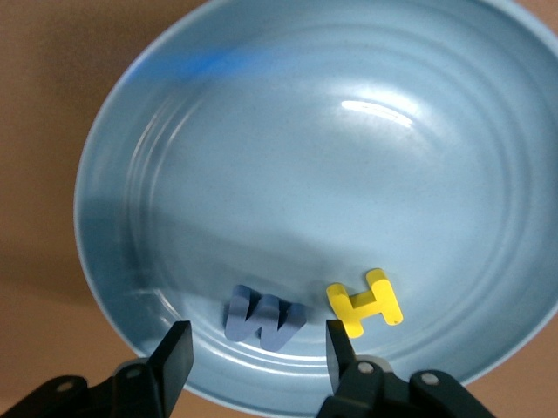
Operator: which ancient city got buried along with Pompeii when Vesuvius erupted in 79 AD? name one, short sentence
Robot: Herculaneum was also buried by the eruption.
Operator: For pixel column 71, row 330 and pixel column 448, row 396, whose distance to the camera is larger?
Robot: pixel column 71, row 330
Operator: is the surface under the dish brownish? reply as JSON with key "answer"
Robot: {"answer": "yes"}
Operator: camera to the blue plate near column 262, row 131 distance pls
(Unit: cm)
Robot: approximately 12.6 cm
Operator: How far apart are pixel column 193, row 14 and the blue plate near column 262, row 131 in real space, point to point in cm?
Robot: approximately 4.6 cm
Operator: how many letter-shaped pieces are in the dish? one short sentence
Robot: There are two letter-shaped pieces in the dish.
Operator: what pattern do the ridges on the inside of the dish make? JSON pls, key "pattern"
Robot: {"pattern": "concentric rings"}
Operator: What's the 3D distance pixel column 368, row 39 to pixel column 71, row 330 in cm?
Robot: approximately 19.6 cm
